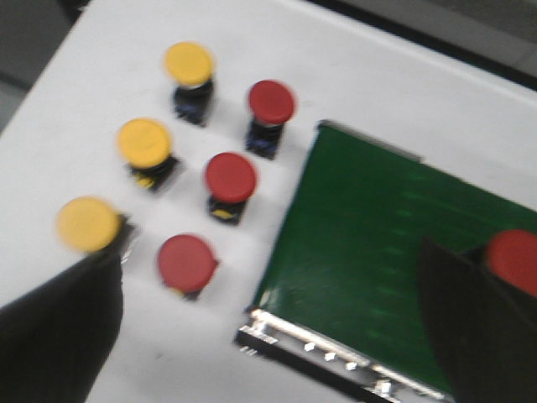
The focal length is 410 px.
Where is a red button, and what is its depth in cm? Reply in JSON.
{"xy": [271, 100], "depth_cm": 31.0}
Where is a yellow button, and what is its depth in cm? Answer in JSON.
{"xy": [88, 224], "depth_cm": 26.5}
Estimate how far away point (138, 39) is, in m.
0.40
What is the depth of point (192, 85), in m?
0.31
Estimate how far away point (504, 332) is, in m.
0.07
